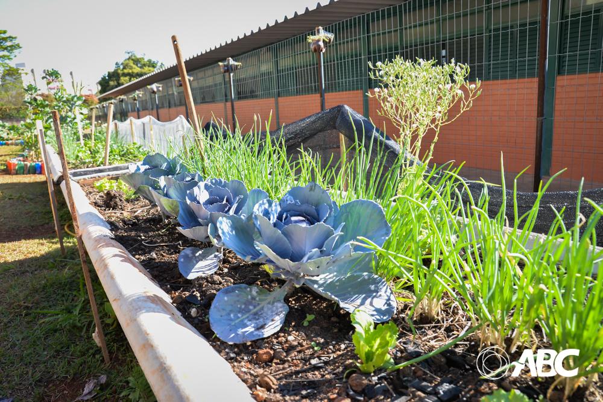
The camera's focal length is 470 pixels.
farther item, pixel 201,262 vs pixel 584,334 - pixel 201,262
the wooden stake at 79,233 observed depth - 152 cm
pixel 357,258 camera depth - 120 cm
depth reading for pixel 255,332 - 109 cm
